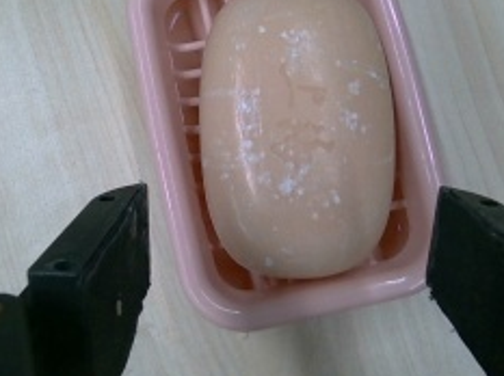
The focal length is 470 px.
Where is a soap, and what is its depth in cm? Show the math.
Position in the image: (297, 126)
Edge pixels: (199, 146), (392, 108)
Size in the image = √((392 - 199)² + (146 - 108)²) = 197 px
Real size ≈ 5.8 cm
Depth = focal length × real size / size in the image = 470 × 5.8 / 197 = 13.8 cm
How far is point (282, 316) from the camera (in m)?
0.138
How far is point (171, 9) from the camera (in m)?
0.150
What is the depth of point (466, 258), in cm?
7.8
